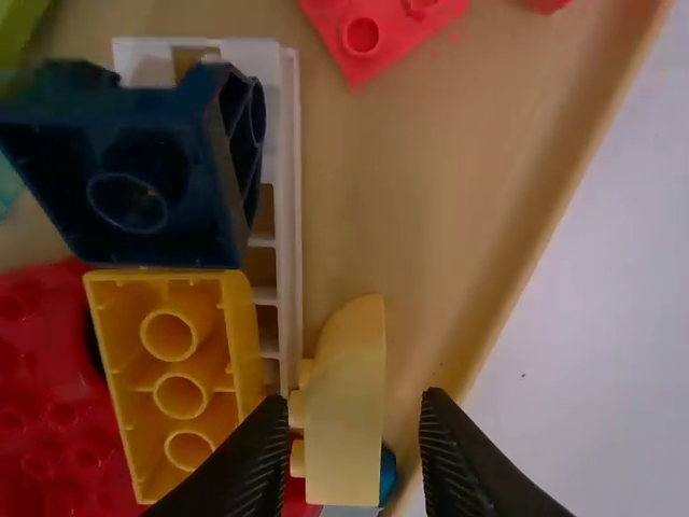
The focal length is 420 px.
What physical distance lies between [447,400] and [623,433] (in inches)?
3.82

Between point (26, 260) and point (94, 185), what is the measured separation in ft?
0.284

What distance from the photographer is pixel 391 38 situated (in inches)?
3.83

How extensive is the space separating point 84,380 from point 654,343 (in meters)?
0.167

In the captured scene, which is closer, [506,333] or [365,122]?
[365,122]

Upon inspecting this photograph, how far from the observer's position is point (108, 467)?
0.118 meters

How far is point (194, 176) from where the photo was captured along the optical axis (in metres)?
0.068

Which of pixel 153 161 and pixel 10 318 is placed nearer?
pixel 153 161

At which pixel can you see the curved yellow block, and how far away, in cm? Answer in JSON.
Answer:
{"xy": [347, 432], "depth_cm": 10.3}

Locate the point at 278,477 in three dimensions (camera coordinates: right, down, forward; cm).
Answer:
(-1.5, 4.4, 8.5)

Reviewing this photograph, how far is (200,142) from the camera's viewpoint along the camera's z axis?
6.5 centimetres

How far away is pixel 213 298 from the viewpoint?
0.096m

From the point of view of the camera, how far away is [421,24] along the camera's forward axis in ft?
0.314

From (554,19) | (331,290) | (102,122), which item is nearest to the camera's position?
(102,122)

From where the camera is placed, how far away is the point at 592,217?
0.393 feet

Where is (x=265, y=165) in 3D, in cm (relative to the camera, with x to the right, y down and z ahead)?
(-2.1, -2.3, 10.0)

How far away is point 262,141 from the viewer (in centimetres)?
9.4
